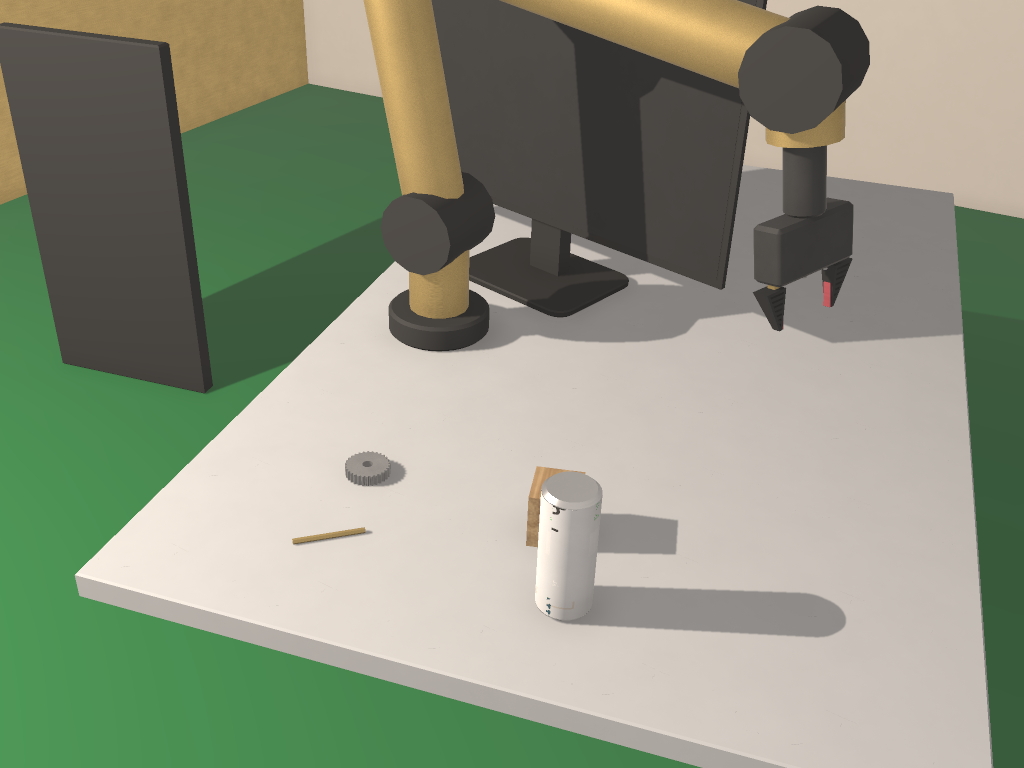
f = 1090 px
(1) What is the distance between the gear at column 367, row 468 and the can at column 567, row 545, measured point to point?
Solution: 1 ft
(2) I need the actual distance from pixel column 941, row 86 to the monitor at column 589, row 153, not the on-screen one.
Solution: 8 ft
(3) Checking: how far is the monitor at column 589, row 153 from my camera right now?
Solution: 5 ft
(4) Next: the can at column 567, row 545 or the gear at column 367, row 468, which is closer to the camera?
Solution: The can
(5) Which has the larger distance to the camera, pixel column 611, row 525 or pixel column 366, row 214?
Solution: Pixel column 366, row 214
